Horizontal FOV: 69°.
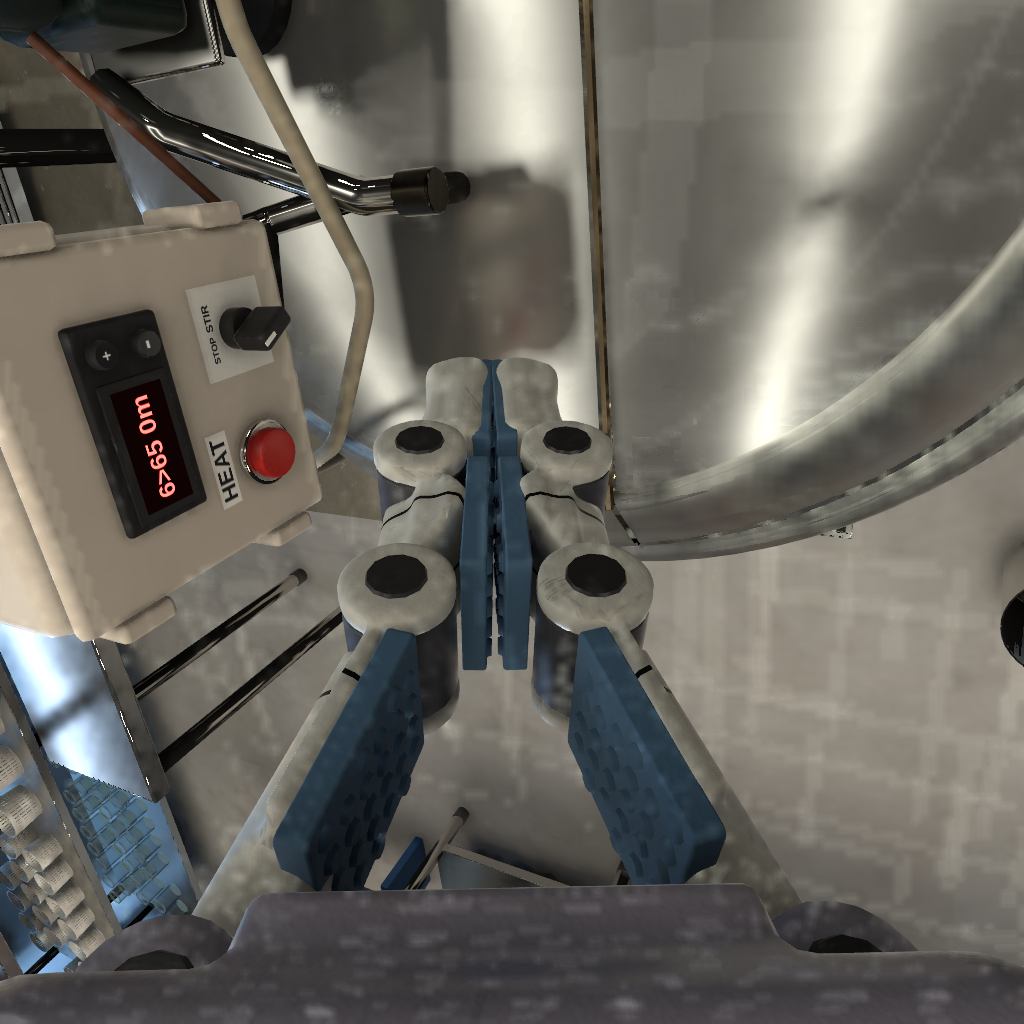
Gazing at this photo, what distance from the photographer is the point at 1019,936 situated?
1.670m

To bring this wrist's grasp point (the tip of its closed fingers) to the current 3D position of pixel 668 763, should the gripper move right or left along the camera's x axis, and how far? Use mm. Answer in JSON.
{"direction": "right", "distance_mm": 19}

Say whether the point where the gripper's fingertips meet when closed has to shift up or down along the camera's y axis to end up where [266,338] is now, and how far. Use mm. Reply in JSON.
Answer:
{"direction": "up", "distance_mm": 66}

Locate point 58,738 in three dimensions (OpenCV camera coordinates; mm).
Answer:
(-949, 474, 1568)

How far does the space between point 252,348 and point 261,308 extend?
0.020 metres

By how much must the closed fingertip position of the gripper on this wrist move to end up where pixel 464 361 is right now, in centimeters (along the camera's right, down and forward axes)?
(-0.5, -1.7, 0.2)

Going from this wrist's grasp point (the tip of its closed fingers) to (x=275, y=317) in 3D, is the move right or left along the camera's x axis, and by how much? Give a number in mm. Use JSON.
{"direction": "left", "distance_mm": 102}

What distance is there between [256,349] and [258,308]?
2.1 centimetres

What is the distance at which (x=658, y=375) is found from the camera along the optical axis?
0.411 metres

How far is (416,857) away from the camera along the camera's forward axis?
8.233 ft

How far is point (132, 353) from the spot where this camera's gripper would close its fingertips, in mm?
226

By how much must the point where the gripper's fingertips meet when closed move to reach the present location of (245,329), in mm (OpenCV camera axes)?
(-116, -71, 197)

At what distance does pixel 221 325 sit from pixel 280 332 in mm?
27

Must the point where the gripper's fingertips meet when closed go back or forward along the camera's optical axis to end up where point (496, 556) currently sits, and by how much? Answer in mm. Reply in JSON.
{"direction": "back", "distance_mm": 22}

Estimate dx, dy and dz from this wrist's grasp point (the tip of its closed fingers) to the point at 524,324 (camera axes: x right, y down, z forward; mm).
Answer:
(11, -97, 294)

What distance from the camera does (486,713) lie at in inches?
84.25

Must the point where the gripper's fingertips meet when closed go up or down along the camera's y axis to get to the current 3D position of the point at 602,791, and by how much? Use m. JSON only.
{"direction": "down", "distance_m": 0.045}

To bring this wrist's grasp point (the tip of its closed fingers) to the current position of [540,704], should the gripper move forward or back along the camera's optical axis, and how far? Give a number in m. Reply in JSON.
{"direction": "back", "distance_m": 0.035}

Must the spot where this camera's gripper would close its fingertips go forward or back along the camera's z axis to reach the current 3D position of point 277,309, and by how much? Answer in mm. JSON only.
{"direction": "forward", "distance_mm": 199}

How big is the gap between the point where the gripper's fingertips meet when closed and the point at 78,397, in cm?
22.2
